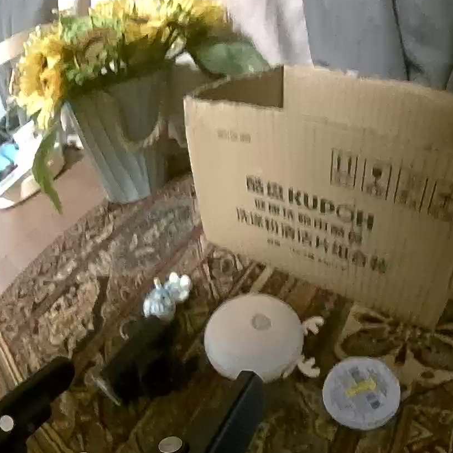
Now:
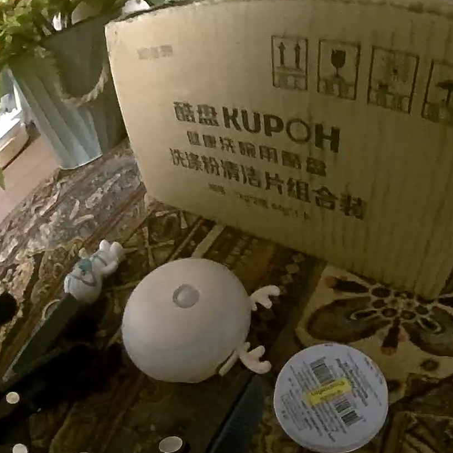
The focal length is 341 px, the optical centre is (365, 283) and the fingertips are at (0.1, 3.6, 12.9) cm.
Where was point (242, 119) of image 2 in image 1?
[303, 198]
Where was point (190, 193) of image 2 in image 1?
[249, 243]
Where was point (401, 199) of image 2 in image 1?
[411, 263]
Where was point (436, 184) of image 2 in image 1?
[434, 255]
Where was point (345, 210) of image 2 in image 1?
[373, 267]
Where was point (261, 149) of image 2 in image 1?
[315, 221]
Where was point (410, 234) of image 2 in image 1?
[416, 285]
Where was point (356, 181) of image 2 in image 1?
[382, 249]
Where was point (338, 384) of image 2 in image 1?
[367, 383]
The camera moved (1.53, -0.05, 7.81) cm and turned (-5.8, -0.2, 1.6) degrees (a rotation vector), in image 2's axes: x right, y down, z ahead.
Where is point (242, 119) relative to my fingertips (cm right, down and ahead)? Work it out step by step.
In image 1: (303, 198)
Lens distortion: too large to triangulate
Depth by eye ≈ 14.2 cm
Right of the camera ≈ -5.9 cm
Down from the camera ≈ -7.9 cm
Offset = (right, down, depth) - fingertips = (-5.9, -7.9, 14.2) - (0.1, 3.6, 12.9) = (-6.0, -11.5, 1.3) cm
Between the fingers? no
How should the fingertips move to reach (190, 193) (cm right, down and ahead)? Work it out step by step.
In image 1: (249, 243)
Lens distortion: too large to triangulate
Depth by eye ≈ 20.2 cm
Right of the camera ≈ -11.8 cm
Down from the camera ≈ -6.0 cm
Offset = (right, down, depth) - fingertips = (-11.8, -6.0, 20.2) - (0.1, 3.6, 12.9) = (-11.9, -9.6, 7.3) cm
Between the fingers? no
